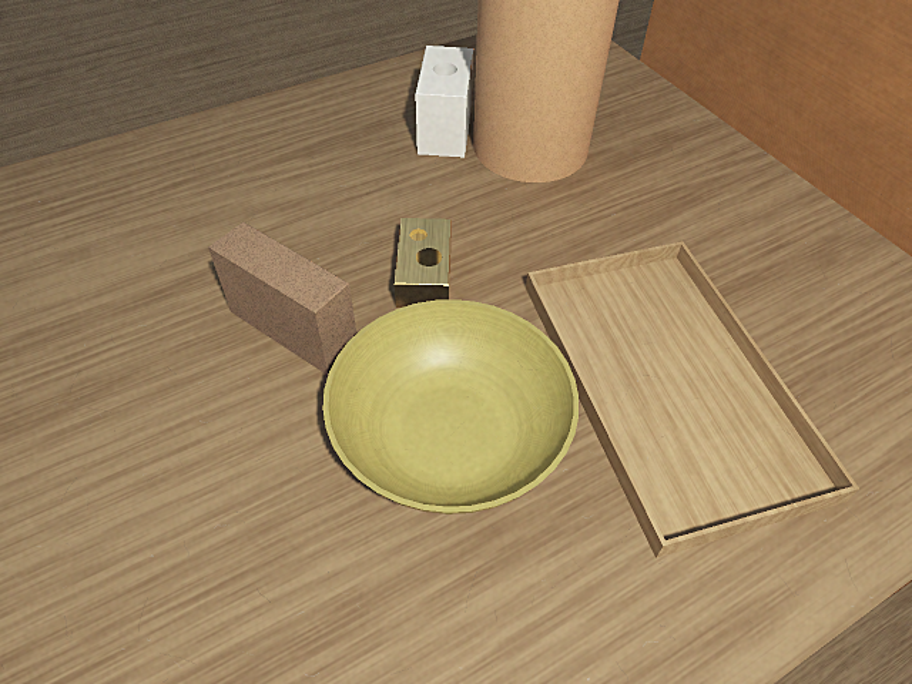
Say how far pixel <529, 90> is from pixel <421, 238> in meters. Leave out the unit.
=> 0.133
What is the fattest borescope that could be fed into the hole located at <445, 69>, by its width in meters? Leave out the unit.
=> 0.020
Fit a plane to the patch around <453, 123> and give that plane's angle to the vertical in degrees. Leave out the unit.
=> 0
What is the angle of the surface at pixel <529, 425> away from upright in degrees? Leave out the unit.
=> 55
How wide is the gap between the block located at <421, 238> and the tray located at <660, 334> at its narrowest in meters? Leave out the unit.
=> 0.054
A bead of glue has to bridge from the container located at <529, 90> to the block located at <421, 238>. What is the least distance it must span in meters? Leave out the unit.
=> 0.090
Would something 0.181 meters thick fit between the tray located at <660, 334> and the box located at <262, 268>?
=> No
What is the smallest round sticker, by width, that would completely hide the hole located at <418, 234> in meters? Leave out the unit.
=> 0.012
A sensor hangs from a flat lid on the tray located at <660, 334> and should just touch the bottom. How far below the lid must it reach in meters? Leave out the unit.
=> 0.013
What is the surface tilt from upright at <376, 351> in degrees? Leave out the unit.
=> 34
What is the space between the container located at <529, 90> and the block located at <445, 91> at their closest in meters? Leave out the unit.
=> 0.005
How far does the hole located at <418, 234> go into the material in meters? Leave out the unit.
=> 0.004
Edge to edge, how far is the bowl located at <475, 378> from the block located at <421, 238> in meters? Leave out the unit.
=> 0.030
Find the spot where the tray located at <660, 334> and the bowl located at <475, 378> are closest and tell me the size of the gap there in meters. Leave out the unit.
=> 0.021
